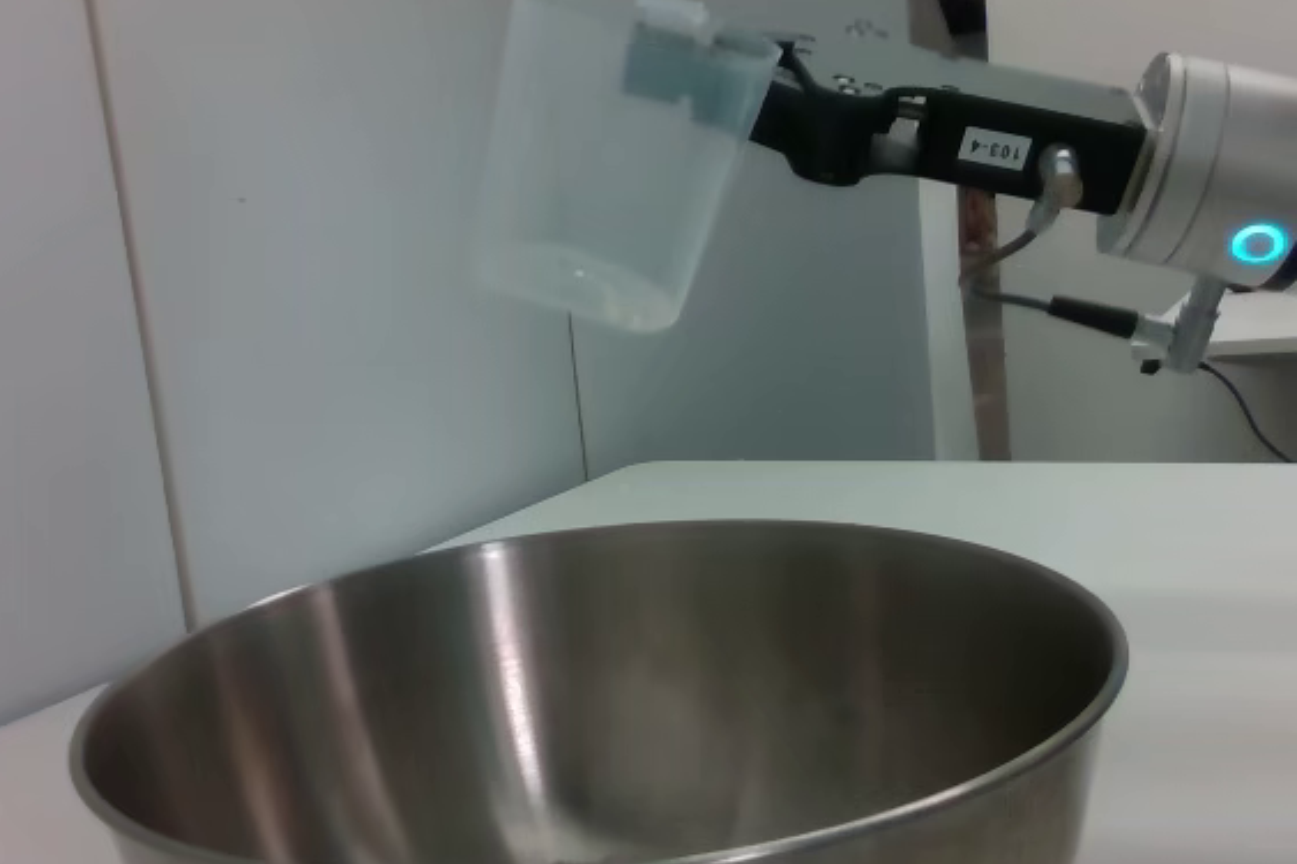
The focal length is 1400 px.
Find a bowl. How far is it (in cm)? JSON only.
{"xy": [676, 761], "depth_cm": 40.0}
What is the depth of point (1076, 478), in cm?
83.2
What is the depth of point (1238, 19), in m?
2.386
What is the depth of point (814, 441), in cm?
122.3
